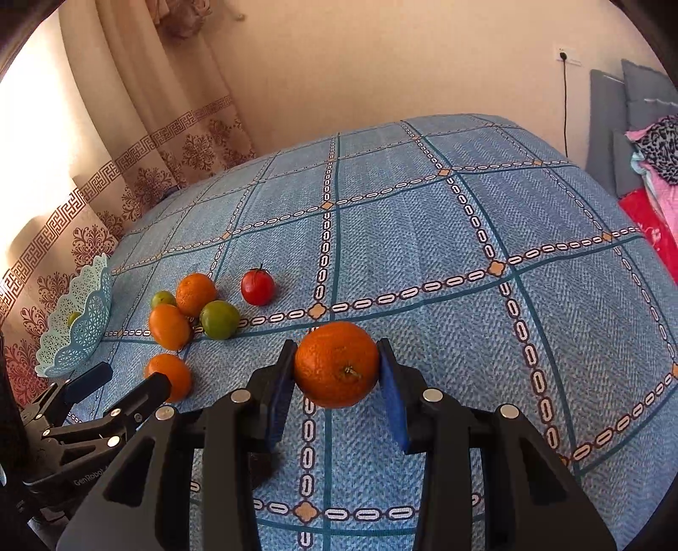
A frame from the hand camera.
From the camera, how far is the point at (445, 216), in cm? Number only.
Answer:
20.1
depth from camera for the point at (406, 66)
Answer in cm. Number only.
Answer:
73.8
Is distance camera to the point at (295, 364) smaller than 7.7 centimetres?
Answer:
No.
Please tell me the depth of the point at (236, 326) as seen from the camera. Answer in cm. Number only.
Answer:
18.4
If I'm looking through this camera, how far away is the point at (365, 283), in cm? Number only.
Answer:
18.4
